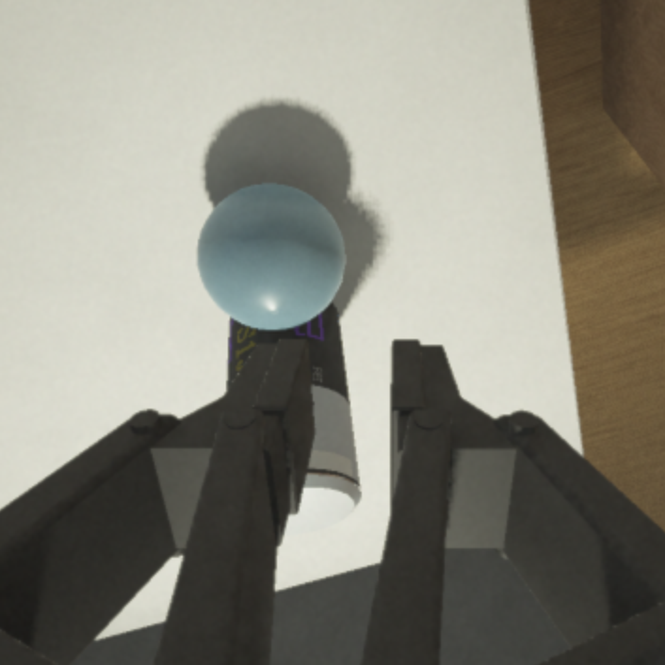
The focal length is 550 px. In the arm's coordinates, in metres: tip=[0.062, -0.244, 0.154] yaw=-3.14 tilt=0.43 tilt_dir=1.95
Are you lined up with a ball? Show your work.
Ball: pixel (270, 257)
Where the gripper would land: (308, 54)
Gap right in the picture ≈ -0.025 m
Gap up in the picture ≈ -0.054 m
Picture right, in the arm's axes = (cos(yaw), sin(yaw)) = (cos(-3.14), sin(-3.14)) = (-1.000, -0.002)
Picture up, in the arm's axes = (-sin(yaw), cos(yaw)) = (0.002, -1.000)
Move = gap right · picture right + gap up · picture up = -0.025 · (-1.000, -0.002) + (-0.054) · (0.002, -1.000) = (0.025, 0.054) m
Goal = tip + move = (0.062, -0.244) + (0.025, 0.054) = (0.087, -0.190) m
Length of the move = √(0.025² + 0.054²) = 0.060 m
Lined up (within 0.02 m)? 0.060 ≥ 0.02, so no
